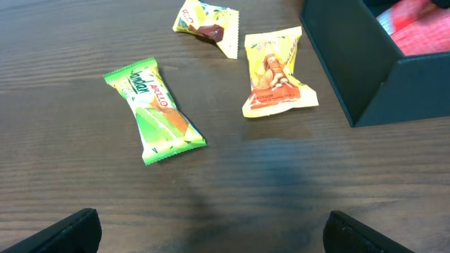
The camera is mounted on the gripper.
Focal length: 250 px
Before grasping the green packet near [171, 136], does the gripper need to go left?
Yes.

From fingertips to the crinkly yellow snack packet near [209, 21], what's the distance?
Roughly 25.8 centimetres.

How far does the hand have to reach forward to get level with the green packet near [171, 136]?
Roughly 12.0 centimetres.

